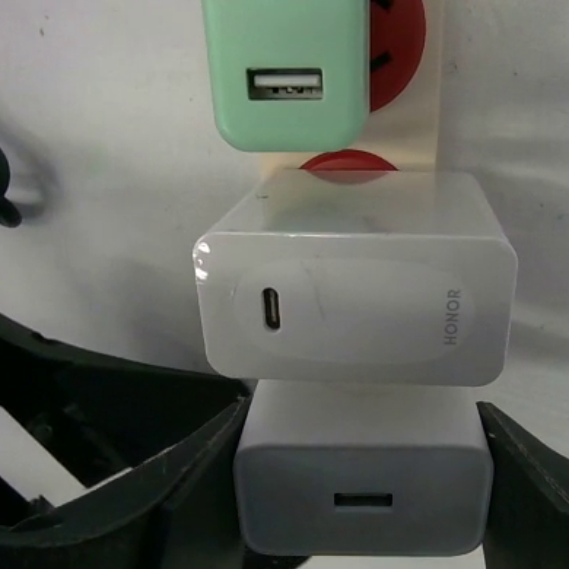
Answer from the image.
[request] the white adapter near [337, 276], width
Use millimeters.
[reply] 56
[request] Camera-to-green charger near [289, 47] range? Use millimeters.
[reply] 103
